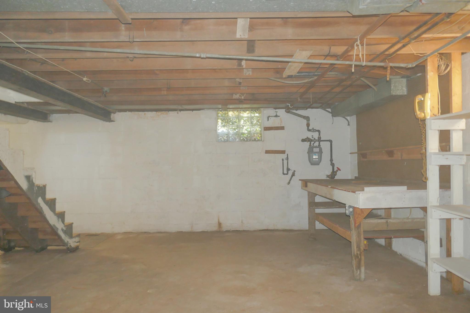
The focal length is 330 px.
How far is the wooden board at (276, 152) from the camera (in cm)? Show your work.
Edges: (264, 151), (285, 152)
True size: about 37.6 cm
Size in pixels = sqrt((285 - 264)^2 + (152 - 151)^2) = 21 px
Distance = focal length * true size / size in pixels = 330 * 37.6 / 21 = 590.9 cm
